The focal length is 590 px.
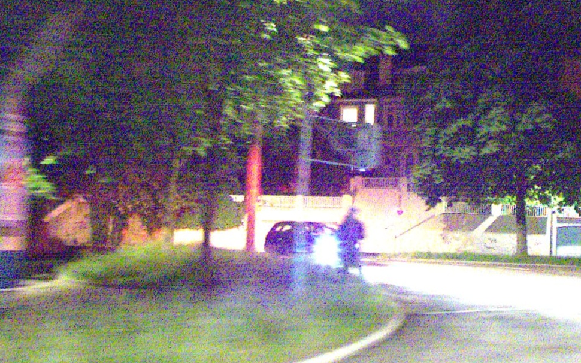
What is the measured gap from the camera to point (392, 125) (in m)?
46.1

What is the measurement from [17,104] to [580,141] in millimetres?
21614

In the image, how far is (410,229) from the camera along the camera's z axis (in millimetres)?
37008

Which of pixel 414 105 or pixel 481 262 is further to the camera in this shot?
pixel 414 105

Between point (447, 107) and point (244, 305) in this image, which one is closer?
point (244, 305)

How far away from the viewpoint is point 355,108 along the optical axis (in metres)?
47.3

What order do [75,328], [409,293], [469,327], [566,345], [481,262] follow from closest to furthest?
[75,328]
[566,345]
[469,327]
[409,293]
[481,262]

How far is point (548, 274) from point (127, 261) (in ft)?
40.4

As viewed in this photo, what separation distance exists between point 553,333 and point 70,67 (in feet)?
23.6

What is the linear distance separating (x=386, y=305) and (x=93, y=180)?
17091mm

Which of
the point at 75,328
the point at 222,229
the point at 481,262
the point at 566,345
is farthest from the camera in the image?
the point at 222,229

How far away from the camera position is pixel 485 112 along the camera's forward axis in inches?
978

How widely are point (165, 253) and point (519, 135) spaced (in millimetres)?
14306

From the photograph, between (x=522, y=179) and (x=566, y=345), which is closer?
(x=566, y=345)

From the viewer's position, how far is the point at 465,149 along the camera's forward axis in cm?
2817

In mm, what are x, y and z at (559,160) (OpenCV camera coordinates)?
(11342, -869, 23967)

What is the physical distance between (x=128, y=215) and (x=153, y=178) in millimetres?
3982

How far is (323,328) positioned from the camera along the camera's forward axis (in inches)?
287

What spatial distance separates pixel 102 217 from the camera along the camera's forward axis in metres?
43.5

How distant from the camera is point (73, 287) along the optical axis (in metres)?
12.9

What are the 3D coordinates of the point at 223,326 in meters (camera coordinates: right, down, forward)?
(-0.78, 1.66, 7.00)

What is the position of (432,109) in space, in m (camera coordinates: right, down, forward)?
(6.76, -3.28, 27.57)

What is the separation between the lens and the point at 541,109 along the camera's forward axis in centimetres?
2226
